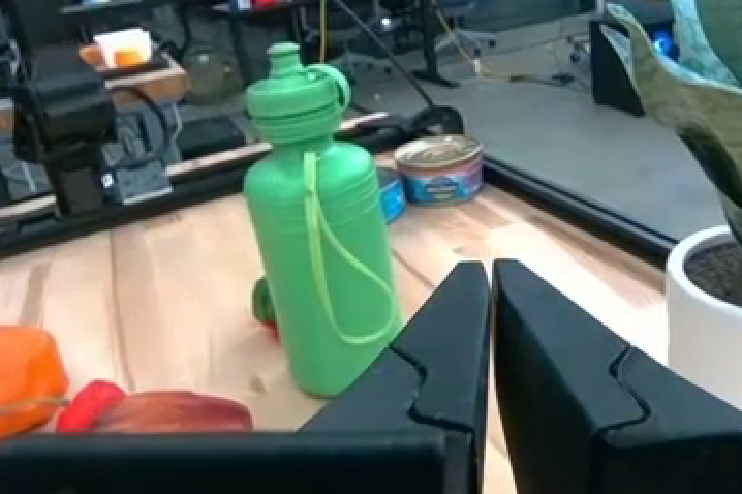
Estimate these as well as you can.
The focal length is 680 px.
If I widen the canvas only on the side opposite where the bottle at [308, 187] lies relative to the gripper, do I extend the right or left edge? right
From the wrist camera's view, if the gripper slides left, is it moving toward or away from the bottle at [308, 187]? toward
